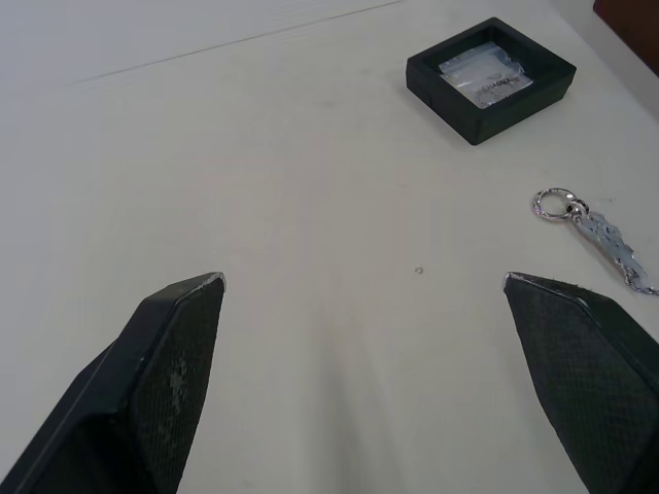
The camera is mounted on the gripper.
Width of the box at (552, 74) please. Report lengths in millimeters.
approx. 70 mm
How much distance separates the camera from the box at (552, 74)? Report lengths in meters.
approx. 0.22 m
